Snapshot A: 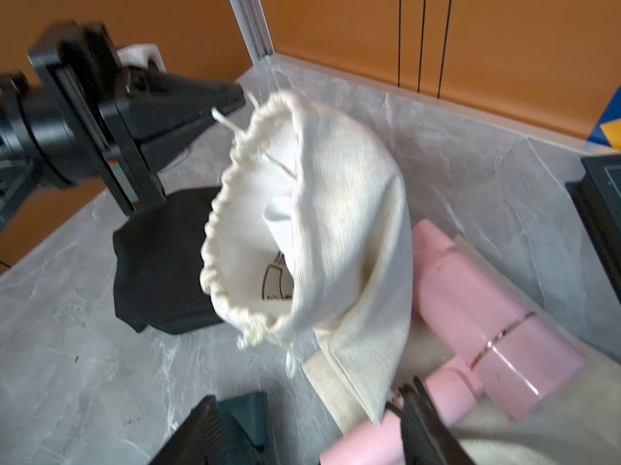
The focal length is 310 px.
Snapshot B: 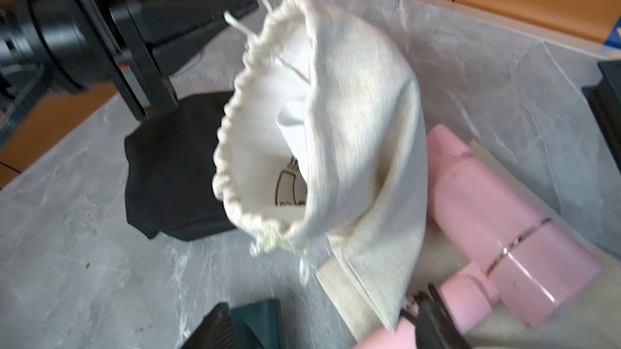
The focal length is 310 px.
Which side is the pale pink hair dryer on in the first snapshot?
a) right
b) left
a)
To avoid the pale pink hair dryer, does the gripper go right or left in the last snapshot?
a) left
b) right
a)
